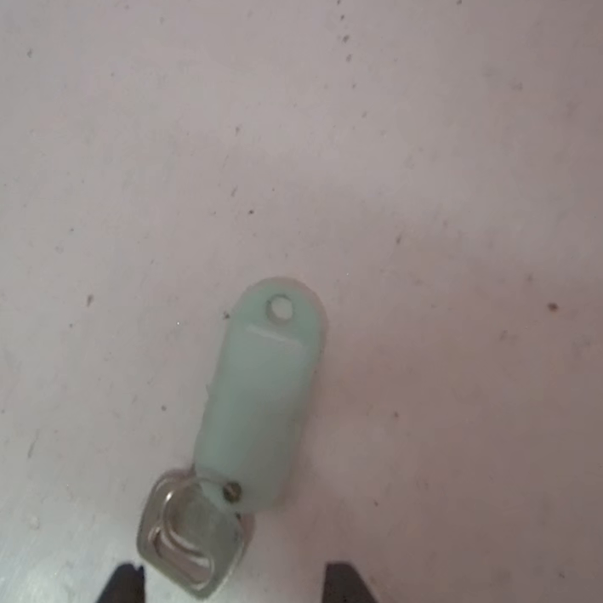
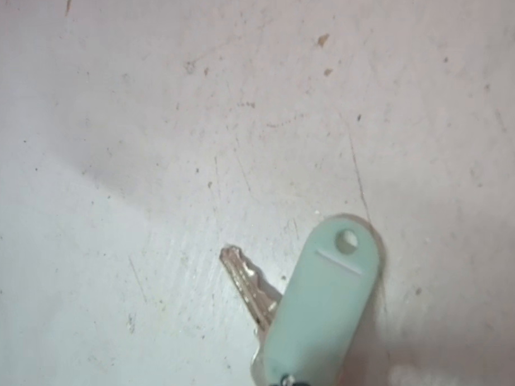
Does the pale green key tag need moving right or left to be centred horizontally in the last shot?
left
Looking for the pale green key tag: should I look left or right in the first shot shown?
left
